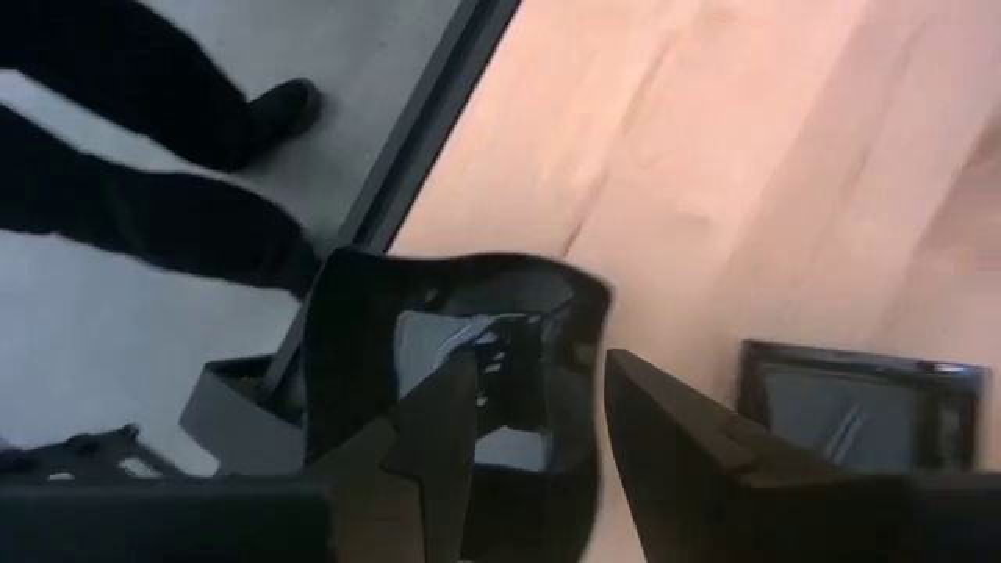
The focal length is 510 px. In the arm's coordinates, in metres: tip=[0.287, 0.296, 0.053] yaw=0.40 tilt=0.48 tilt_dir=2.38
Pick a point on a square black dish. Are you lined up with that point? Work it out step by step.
Square black dish: at (524, 385)
Spot straight below the gripper: (558, 361)
Error right in the image ≈ -0.011 m
Error up in the image ≈ -0.007 m
Image right, in the arm's axes = (cos(yaw), sin(yaw)) = (cos(0.40), sin(0.40)) = (0.921, 0.389)
Image up, in the arm's axes = (-sin(yaw), cos(yaw)) = (-0.389, 0.921)
Move = error right · image right + error up · image up = -0.011 · (0.921, 0.389) + (-0.007) · (-0.389, 0.921) = (-0.007, -0.011) m
New position = tip + move = (0.287, 0.296) + (-0.007, -0.011) = (0.280, 0.285) m
Length of the move = √((-0.007)² + (-0.011)²) = 0.013 m
Lined up (within 0.02 m)? 0.013 < 0.02, so yes
